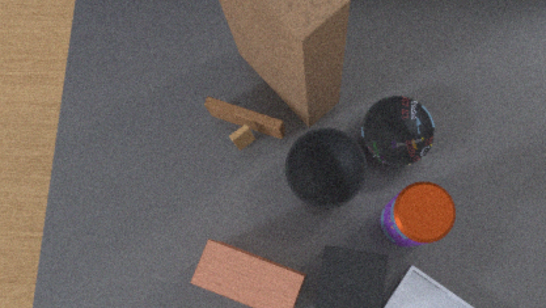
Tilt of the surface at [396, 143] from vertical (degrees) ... 90
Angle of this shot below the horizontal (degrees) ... 76
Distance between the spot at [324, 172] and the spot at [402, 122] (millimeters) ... 125
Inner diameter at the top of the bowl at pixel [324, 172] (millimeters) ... 96
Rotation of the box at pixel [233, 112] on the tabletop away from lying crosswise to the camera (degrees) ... 20
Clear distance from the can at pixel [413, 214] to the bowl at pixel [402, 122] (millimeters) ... 34
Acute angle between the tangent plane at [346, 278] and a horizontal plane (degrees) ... 0
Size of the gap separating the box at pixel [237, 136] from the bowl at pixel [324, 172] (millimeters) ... 55
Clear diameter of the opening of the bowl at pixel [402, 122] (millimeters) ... 89
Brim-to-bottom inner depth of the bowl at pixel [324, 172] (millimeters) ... 44
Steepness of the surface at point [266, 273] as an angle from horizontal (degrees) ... 0
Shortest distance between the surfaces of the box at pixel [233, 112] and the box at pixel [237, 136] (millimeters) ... 7
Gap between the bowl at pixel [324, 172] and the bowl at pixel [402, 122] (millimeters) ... 9
